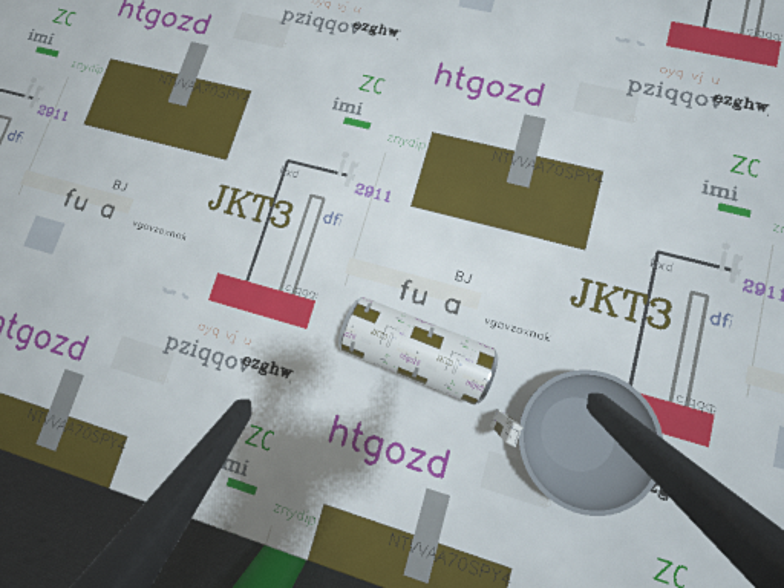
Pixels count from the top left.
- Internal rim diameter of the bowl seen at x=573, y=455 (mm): 109
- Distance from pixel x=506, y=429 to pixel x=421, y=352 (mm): 90
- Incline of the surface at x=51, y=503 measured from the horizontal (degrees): 90
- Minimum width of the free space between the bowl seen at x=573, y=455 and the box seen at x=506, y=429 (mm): 6
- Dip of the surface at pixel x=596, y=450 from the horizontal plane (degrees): 0
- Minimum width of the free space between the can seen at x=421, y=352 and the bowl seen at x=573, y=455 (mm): 36
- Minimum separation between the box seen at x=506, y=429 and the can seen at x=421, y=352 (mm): 22
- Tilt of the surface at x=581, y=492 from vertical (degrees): 45
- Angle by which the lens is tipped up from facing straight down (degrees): 9
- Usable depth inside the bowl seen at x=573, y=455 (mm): 25
